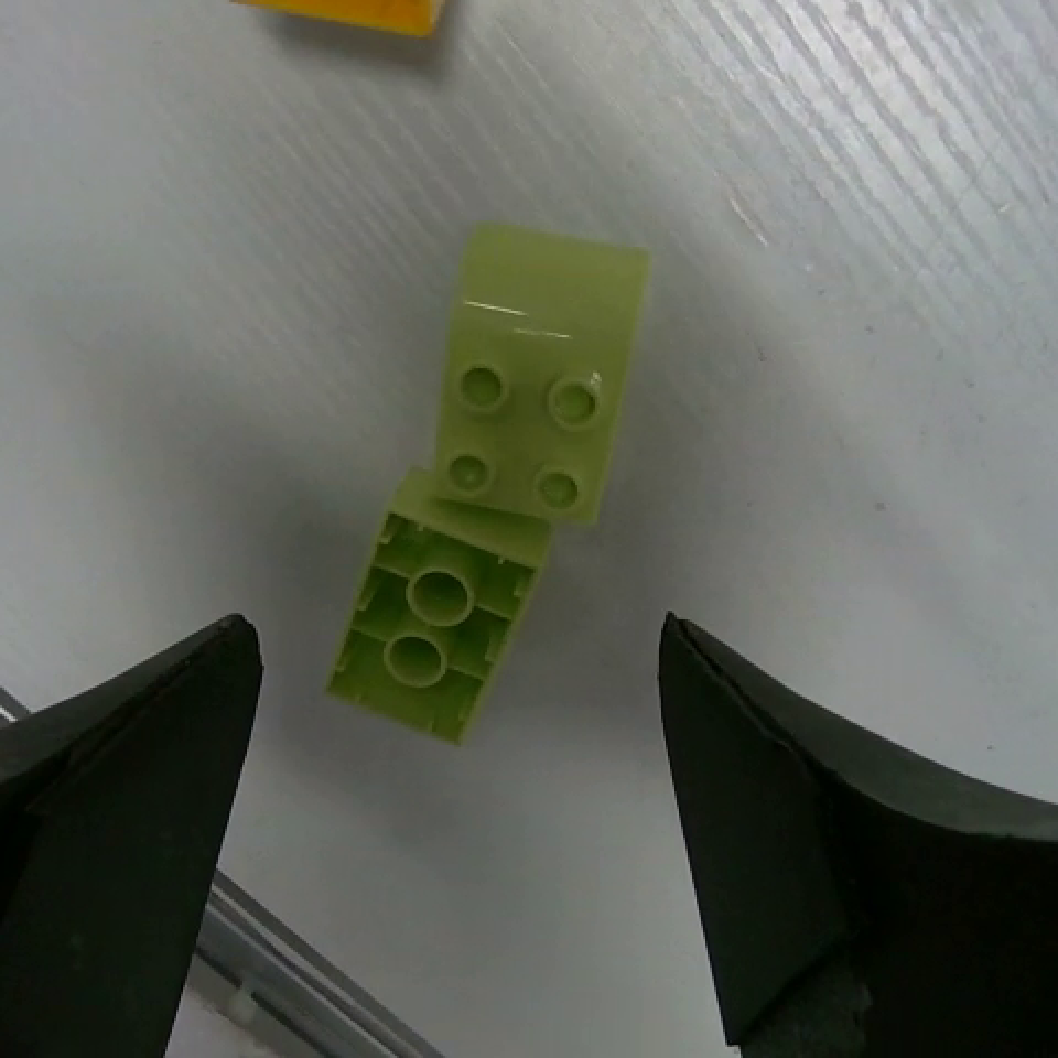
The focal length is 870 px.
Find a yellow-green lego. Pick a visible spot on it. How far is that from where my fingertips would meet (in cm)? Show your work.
Where the fingertips would meet: pixel (457, 638), depth ≈ 14.9 cm
Yellow-green lego: pixel (545, 318), depth ≈ 14.4 cm
Forward = object depth − fingertip depth = 14.4 − 14.9 = -0.5 cm
Right of the fingertips ≈ 1.5 cm
Down from the fingertips ≈ -5.4 cm
Total distance = √(forward² + right² + down²) = √((-0.5)² + 1.5² + (-5.4)²) = 5.6 cm
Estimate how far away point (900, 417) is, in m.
0.160
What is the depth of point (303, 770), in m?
0.222
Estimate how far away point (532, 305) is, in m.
0.145
